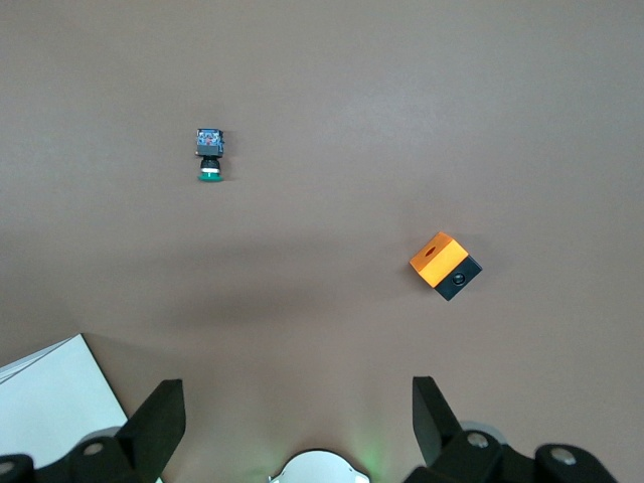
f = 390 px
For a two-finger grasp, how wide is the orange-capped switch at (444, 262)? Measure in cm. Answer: 8.9
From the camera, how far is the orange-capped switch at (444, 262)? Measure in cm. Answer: 57.2
